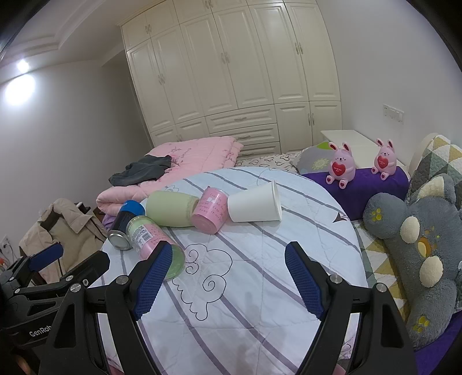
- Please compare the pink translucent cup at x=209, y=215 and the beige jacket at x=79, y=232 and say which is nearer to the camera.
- the pink translucent cup
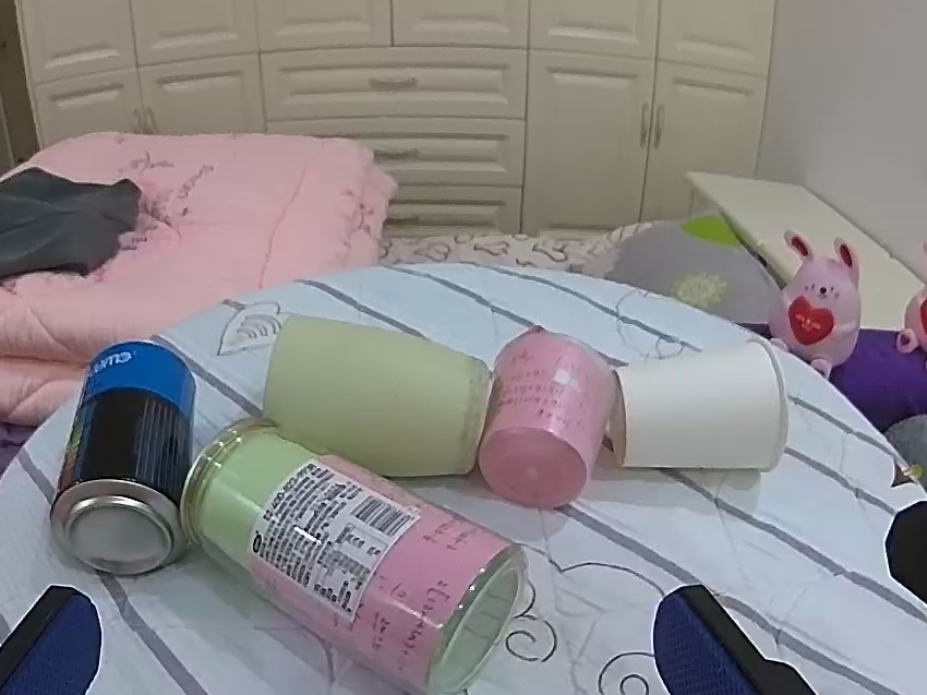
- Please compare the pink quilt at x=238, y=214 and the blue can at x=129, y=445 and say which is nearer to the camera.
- the blue can
